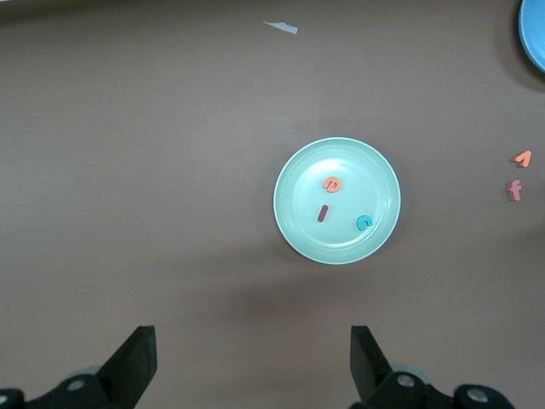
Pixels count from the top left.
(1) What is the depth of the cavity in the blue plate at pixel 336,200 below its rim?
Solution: 1.9 centimeters
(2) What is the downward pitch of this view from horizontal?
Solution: 86°
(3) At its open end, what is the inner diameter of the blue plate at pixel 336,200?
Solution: 18.6 centimeters
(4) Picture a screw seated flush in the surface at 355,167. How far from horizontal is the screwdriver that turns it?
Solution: 82°
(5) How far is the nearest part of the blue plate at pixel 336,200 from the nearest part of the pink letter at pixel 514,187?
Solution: 18.4 centimeters
